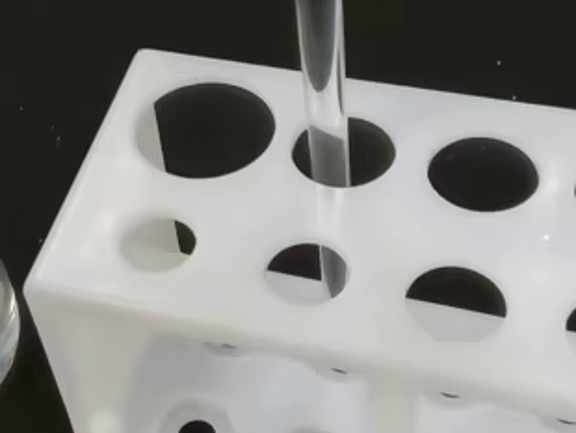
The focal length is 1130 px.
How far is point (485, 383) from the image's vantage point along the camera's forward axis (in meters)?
0.205

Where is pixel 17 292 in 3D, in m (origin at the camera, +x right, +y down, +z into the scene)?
(-0.079, 0.023, 0.327)

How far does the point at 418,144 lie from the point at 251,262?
46mm

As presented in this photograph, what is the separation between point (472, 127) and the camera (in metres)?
0.242

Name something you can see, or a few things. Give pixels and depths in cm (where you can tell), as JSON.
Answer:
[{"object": "rack", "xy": [446, 363], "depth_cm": 20.7}, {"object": "glass rod", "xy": [316, 26]}]

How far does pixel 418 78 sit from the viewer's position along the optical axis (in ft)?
1.230

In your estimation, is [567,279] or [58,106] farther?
[58,106]

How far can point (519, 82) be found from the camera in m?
0.373

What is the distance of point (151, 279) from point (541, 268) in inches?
2.89

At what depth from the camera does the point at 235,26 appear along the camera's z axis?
1.294 ft

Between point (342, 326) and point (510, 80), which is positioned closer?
point (342, 326)

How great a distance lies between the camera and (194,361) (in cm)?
30.3

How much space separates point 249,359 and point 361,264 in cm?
9.1

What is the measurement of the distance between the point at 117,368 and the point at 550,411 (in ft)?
0.296

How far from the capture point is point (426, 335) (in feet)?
0.692

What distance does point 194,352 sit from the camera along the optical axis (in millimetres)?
304

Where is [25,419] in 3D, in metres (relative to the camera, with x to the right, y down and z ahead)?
(-0.070, 0.055, 0.301)
